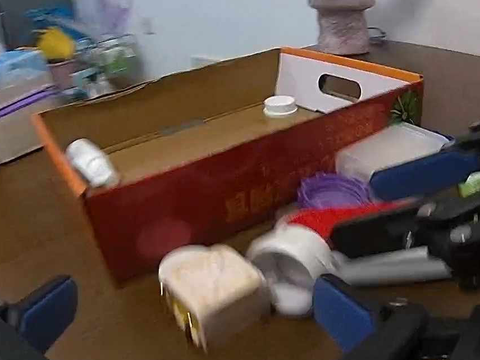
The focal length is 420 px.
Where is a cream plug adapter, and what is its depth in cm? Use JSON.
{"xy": [213, 294], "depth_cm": 20.5}
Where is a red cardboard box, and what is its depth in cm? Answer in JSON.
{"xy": [199, 195], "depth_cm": 27.1}
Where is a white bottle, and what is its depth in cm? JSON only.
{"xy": [90, 162], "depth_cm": 39.5}
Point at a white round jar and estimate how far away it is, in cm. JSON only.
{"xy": [289, 257], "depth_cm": 21.1}
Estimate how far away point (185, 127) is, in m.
0.50
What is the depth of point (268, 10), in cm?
125.1
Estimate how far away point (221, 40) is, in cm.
151.8
